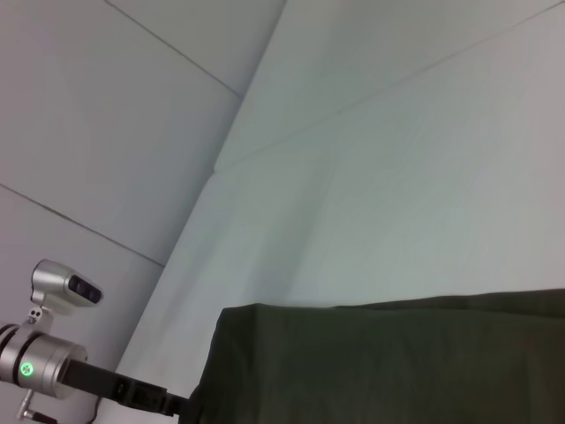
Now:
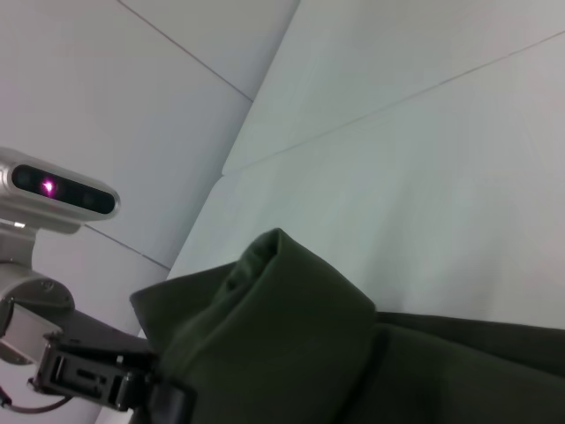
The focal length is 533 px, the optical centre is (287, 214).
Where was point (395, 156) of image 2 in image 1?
[381, 143]
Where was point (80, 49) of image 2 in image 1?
[70, 49]
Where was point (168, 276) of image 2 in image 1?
[162, 273]
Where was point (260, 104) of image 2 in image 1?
[251, 101]
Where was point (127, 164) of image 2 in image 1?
[119, 163]
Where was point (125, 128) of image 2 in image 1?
[117, 127]
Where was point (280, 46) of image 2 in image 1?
[269, 43]
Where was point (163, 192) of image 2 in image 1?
[156, 190]
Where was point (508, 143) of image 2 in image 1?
[489, 123]
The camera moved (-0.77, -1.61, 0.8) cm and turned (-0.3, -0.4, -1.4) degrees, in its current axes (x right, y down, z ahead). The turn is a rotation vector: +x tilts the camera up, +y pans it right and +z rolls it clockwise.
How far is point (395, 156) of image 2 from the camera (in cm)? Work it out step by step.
Match in image 1: (381, 143)
Lens distortion: small
Corrected for the turn = (381, 143) rotated by (0.3, 0.4, 1.4) degrees = (387, 142)
Parallax in y = 142 - 156 = -14 px
Pixels from centre = 142 - 214 = -72 px
Depth = (focal length * move down - pixels from centre * move ahead) / parallax = (533 * (-1.61) - (-72) * 0.8) / (-14) = (-858.13 - (-57.6)) / (-14) = -800.53 / (-14) = 57.2 cm
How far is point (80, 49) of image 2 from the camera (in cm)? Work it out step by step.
Match in image 1: (70, 49)
Lens distortion: small
Corrected for the turn = (70, 49) rotated by (0.3, 0.4, 1.4) degrees = (78, 41)
Parallax in y = 41 - 49 = -8 px, too small to triangulate
Depth by eye: about 98.9 cm
